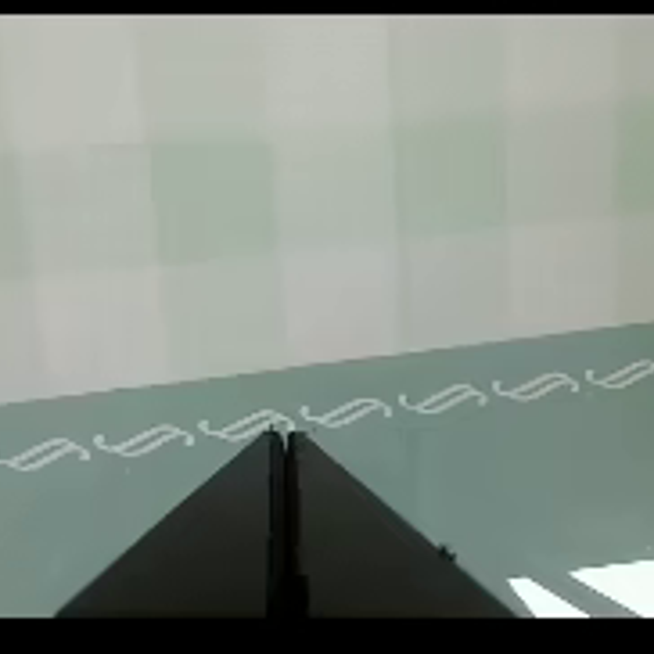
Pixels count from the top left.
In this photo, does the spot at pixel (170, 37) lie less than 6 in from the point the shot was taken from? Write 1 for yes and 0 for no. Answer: 0
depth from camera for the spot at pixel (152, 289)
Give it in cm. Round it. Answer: 28 cm
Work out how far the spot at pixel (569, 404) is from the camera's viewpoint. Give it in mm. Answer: 322 mm
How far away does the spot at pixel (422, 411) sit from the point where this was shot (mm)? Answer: 310 mm
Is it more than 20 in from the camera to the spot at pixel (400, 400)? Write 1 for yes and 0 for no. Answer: 0
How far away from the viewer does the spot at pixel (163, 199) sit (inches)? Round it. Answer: 11 in
